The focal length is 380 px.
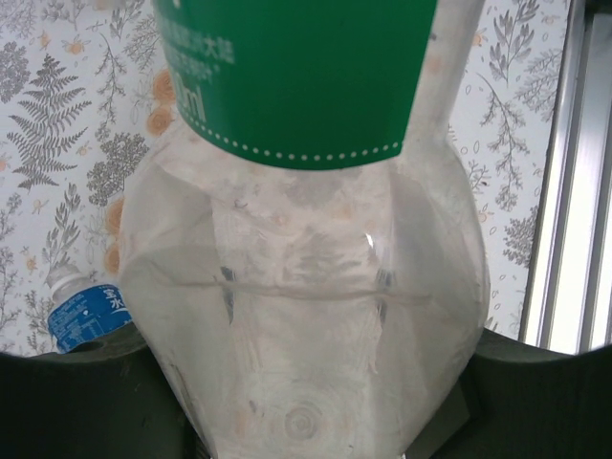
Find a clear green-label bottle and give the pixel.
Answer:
(306, 288)

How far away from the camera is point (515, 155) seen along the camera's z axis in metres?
0.329

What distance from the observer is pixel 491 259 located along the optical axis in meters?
0.318

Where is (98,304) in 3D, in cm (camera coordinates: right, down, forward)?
(-17.0, 6.2, 30.9)

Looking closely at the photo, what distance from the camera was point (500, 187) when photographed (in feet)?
1.071

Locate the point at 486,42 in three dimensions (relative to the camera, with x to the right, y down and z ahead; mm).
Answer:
(173, -176, 348)

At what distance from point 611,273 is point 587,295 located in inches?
1.07

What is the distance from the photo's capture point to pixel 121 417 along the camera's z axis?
62 millimetres

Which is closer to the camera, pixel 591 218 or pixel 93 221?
pixel 591 218

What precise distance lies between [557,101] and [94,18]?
491mm

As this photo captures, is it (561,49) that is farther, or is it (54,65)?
(54,65)

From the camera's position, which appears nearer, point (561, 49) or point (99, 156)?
point (561, 49)

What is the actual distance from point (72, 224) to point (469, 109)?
1.340 feet

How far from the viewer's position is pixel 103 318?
0.305 meters

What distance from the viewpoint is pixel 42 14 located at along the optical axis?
435mm

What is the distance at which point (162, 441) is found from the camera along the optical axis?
0.077 meters

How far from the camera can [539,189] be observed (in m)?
0.321

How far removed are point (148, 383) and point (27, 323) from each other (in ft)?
1.308
